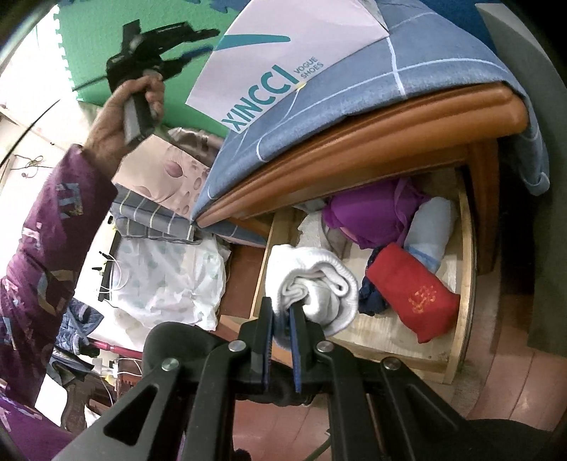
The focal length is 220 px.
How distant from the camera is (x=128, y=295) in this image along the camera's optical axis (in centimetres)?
102.7

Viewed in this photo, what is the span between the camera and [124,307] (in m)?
1.016

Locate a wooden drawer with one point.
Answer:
(457,337)

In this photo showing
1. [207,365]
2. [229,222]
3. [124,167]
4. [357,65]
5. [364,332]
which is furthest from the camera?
[124,167]

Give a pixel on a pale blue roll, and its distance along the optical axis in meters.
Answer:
(429, 231), 0.217 meters

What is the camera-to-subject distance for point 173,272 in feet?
3.829

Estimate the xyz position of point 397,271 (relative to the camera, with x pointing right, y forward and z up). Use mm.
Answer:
(127, 211, -28)

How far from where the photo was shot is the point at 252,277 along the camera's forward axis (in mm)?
1084

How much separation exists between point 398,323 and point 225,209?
28.4cm

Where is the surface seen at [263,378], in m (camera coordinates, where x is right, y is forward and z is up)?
(-0.006, 0.067, -0.047)

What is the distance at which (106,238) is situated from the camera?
1222mm

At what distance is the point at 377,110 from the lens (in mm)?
98

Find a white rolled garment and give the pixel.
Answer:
(319, 287)

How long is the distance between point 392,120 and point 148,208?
1158mm

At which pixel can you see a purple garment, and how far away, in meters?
(372, 213), 0.283 meters

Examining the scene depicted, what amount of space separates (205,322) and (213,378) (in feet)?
4.295

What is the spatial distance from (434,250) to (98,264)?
1785mm

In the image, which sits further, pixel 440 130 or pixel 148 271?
pixel 148 271

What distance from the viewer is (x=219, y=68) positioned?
19.9 centimetres

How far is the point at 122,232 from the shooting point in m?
0.983

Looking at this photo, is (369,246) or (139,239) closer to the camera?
(369,246)
